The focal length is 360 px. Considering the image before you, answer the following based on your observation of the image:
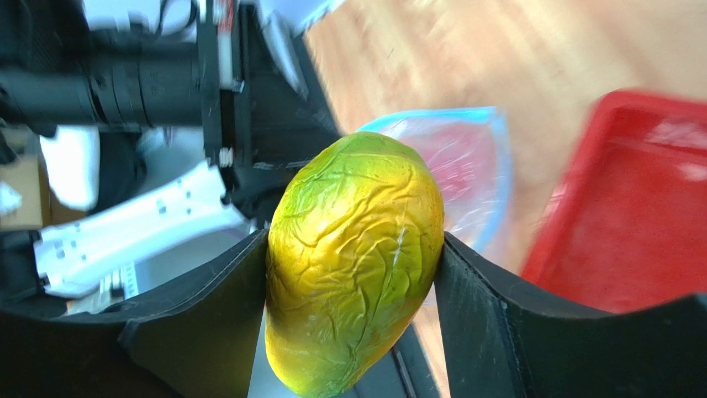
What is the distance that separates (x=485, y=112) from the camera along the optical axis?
0.404 metres

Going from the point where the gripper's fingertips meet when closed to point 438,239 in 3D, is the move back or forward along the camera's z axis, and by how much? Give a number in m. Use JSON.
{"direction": "back", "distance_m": 0.027}

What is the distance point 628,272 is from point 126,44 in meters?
0.426

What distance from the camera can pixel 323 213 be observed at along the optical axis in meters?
0.114

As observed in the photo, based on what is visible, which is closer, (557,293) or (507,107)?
(557,293)

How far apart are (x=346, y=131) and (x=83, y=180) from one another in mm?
545

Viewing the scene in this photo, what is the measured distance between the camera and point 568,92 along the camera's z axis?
365 millimetres

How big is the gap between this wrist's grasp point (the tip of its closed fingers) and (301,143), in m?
0.120

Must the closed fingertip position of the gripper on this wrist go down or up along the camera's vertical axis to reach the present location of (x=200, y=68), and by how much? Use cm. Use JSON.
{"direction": "up", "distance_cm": 8.9}

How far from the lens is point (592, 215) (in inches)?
13.28

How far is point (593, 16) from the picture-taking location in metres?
0.362

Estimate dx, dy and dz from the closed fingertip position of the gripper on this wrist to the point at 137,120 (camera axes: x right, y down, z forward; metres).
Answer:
(-0.126, -0.064, 0.062)

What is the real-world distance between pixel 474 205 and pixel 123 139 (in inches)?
26.47

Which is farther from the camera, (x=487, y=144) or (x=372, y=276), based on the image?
(x=487, y=144)

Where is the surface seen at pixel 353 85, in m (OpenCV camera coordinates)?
(0.006, -0.156, 0.498)

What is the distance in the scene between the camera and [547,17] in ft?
1.258

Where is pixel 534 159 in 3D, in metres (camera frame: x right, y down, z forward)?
(0.196, -0.040, 0.373)

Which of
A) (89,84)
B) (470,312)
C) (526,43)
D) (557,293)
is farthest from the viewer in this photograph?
(526,43)

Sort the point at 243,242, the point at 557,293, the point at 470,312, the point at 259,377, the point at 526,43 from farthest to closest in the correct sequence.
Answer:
the point at 259,377
the point at 526,43
the point at 557,293
the point at 243,242
the point at 470,312

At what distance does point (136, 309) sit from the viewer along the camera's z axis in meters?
0.072

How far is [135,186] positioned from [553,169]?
0.724 meters

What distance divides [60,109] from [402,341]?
0.387 metres

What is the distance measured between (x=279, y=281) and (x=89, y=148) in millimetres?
717

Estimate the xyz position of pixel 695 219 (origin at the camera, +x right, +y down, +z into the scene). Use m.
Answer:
(0.297, 0.018, 0.302)

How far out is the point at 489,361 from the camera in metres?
0.081

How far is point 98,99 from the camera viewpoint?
197mm
